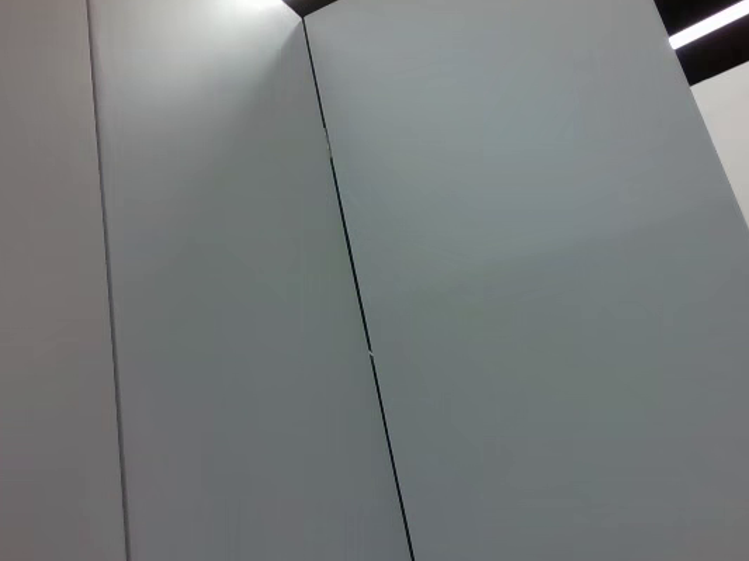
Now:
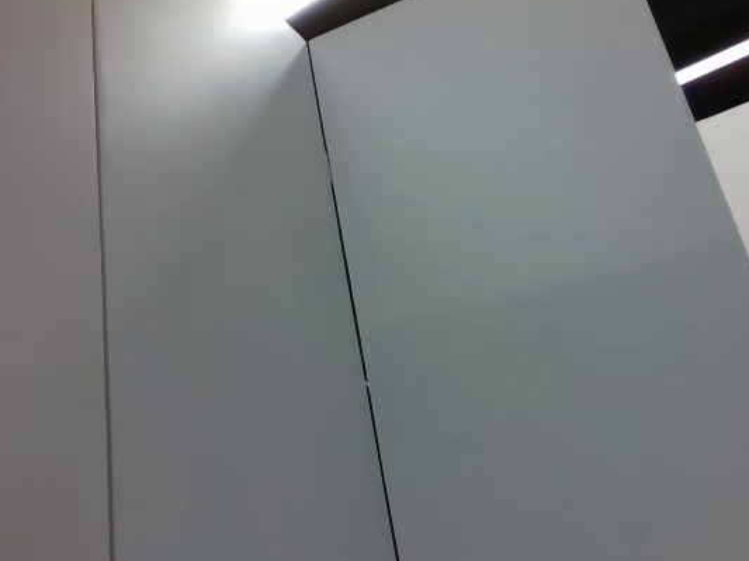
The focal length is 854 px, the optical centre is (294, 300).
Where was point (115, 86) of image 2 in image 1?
[113, 74]
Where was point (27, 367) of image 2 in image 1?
[38, 353]
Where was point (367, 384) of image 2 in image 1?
[371, 353]
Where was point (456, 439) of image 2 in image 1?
[459, 407]
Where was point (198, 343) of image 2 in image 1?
[203, 323]
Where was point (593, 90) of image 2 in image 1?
[586, 58]
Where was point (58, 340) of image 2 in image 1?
[67, 326]
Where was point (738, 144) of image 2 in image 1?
[737, 104]
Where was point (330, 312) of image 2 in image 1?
[333, 288]
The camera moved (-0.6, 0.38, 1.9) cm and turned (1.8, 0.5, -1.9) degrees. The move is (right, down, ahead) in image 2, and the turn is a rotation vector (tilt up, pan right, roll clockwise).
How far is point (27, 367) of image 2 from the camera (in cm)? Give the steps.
In image 1: (38, 353)
Lens distortion: small
Corrected for the turn = (38, 353) rotated by (-1.8, -0.5, 1.9) degrees = (27, 371)
Shift in y = 371 - 367 = 4 px, too small to triangulate
Estimated depth ~ 55.7 cm
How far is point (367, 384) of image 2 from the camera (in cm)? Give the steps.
In image 1: (371, 353)
Lens distortion: small
Corrected for the turn = (371, 353) rotated by (-1.8, -0.5, 1.9) degrees = (361, 382)
Shift in x = 361 - 367 = -6 px, too small to triangulate
Estimated depth ~ 107.8 cm
